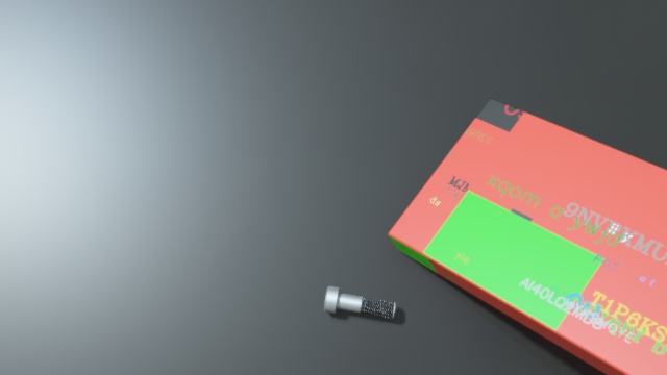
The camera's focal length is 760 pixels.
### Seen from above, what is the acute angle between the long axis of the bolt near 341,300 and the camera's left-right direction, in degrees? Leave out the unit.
10

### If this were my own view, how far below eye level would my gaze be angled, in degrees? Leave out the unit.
75

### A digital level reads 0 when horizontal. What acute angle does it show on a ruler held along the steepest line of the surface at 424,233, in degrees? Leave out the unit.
26

